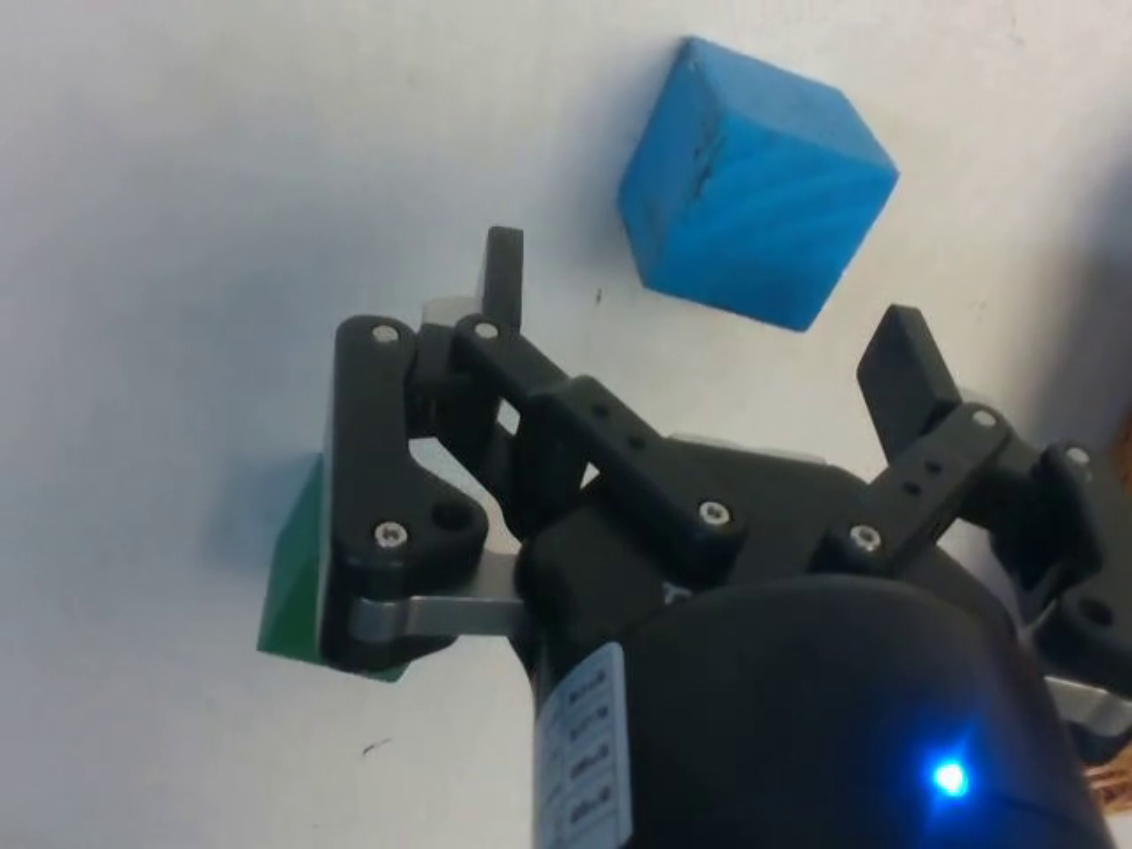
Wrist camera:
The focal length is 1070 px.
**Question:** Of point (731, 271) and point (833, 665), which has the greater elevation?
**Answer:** point (833, 665)

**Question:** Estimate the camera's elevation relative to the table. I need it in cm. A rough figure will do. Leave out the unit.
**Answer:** 28

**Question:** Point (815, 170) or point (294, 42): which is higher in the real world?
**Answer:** point (815, 170)

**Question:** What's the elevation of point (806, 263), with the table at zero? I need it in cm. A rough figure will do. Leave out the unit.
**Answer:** 5

